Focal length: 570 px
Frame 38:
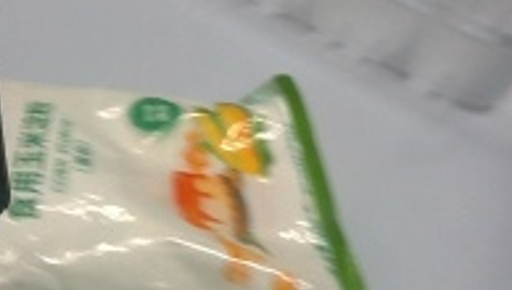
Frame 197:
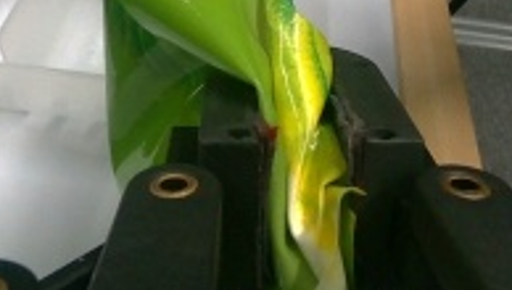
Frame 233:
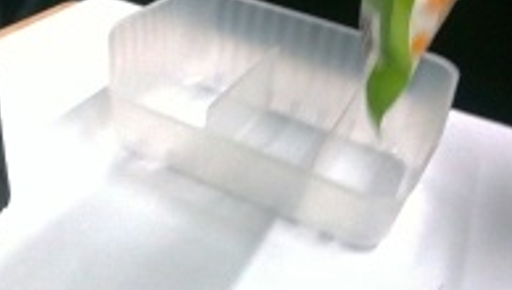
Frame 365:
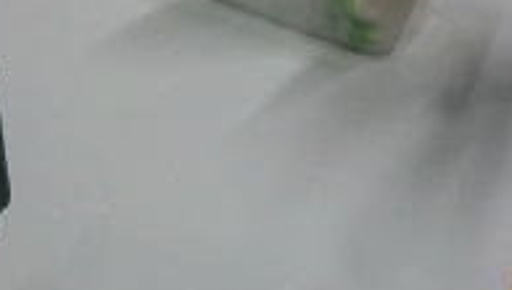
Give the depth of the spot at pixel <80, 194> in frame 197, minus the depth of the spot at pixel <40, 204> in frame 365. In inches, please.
3.3 in
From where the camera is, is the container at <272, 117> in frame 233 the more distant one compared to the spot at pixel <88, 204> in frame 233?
yes
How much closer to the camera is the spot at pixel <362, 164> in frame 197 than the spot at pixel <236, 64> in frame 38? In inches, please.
11.2 in
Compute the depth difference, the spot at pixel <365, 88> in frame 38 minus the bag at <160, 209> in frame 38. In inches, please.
5.5 in
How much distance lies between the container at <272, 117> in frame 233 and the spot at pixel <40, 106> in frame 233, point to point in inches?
7.7 in
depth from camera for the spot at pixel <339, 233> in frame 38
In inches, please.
10.1 in
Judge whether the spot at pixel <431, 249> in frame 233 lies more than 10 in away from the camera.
yes
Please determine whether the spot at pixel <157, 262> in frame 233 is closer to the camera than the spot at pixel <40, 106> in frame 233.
yes
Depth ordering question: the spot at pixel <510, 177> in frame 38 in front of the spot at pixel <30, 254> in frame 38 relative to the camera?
no
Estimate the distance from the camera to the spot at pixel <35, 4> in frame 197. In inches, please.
13.0 in
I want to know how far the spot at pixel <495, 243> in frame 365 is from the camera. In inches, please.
10.1 in
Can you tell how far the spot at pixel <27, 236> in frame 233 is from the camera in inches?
13.9 in
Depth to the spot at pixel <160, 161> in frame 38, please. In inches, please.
10.1 in
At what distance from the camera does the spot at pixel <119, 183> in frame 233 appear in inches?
15.9 in
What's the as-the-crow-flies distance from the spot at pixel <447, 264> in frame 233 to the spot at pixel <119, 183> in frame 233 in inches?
9.0 in
